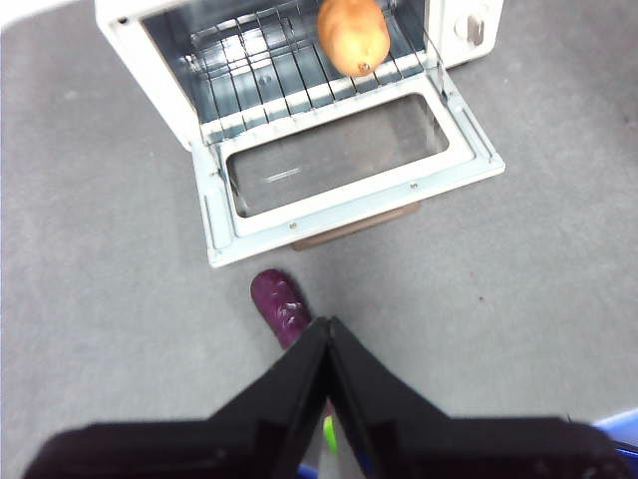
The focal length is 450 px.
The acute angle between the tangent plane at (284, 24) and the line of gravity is 81°.
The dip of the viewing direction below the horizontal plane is 63°.
